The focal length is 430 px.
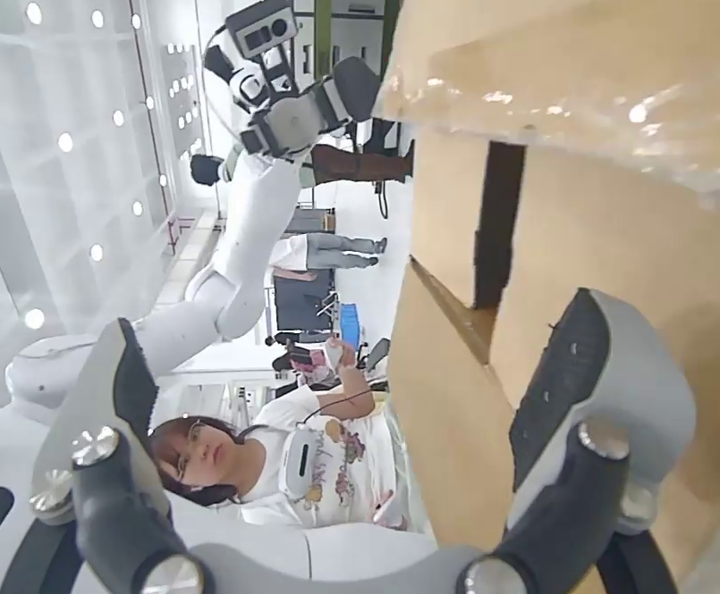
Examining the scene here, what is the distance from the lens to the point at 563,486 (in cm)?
6.9

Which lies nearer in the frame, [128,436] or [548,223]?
[128,436]

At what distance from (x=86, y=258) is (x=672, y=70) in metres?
6.256

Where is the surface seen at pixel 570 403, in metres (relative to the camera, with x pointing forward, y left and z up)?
(0.081, -0.040, -0.021)

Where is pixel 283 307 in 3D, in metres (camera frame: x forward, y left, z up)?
(5.988, 1.124, -0.158)

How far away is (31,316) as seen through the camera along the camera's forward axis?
179.95 inches

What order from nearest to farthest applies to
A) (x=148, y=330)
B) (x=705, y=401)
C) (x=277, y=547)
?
(x=705, y=401)
(x=277, y=547)
(x=148, y=330)

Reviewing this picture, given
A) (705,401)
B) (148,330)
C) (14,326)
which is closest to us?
(705,401)

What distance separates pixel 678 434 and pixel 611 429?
0.046ft

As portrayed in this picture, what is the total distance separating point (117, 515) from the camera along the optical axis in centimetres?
6.3

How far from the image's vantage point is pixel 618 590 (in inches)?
2.87

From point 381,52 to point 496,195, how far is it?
1.960 metres

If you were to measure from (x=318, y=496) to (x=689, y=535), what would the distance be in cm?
105.8

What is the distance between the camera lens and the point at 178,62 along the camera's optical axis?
20.322 feet

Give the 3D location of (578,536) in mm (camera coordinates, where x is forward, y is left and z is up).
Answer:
(64, -33, -37)

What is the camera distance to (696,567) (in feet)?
0.340

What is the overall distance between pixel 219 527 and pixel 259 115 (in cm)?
40.5

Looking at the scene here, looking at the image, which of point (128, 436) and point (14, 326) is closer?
point (128, 436)

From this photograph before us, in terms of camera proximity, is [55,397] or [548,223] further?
[55,397]

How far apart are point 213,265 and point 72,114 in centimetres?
575.5

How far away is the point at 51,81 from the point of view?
15.149 feet

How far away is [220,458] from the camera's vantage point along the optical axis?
1.069 metres

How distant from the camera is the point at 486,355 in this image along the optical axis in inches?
9.79
